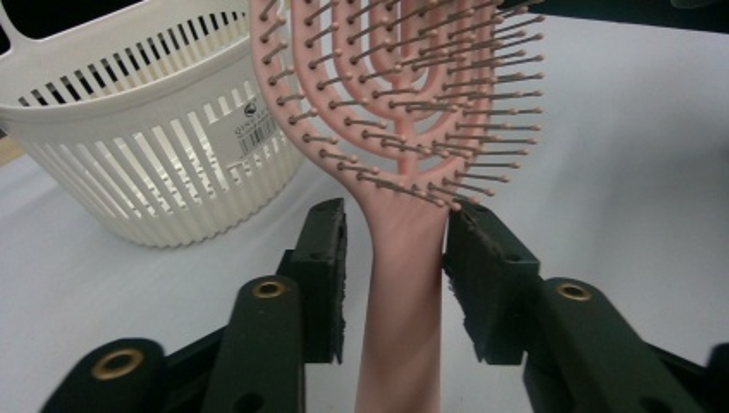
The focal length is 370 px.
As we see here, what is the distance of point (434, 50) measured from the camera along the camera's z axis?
3.39 inches

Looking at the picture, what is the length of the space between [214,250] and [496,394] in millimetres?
166

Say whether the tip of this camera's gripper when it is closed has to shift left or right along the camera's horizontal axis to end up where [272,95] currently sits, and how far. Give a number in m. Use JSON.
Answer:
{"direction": "left", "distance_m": 0.031}

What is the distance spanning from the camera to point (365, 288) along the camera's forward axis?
194mm

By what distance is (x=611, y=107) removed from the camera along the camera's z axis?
285 millimetres

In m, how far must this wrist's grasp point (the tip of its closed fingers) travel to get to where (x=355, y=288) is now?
0.090

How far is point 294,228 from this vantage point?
226mm

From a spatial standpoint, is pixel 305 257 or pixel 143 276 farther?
pixel 143 276

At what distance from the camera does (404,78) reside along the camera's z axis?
8.4cm

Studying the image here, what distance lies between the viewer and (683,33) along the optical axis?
1.172ft

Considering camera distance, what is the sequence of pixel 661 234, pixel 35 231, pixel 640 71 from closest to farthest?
pixel 661 234
pixel 35 231
pixel 640 71

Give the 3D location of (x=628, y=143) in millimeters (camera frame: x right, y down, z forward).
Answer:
(183, -43, 254)

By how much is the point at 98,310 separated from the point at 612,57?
17.30 inches

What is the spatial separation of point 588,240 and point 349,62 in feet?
0.595

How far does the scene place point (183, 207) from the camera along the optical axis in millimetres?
199

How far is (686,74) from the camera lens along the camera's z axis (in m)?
0.308

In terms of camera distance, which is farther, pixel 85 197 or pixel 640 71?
pixel 640 71

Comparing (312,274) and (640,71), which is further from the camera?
(640,71)

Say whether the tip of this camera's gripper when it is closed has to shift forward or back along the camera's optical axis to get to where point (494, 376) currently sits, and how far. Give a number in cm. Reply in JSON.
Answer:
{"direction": "forward", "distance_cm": 4.6}

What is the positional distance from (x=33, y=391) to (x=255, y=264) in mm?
112

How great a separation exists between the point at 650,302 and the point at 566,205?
0.067 metres

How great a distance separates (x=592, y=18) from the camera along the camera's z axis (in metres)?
0.405

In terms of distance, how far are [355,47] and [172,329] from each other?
17.0 cm

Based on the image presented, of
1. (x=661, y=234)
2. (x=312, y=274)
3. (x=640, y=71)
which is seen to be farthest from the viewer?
(x=640, y=71)

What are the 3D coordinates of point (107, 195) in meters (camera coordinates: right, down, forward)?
(-0.129, -0.005, 0.186)

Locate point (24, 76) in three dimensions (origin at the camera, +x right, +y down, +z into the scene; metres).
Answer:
(-0.176, -0.067, 0.192)

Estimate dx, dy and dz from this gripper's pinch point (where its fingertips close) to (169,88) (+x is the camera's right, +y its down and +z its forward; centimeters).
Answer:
(-9.3, -5.6, 4.5)
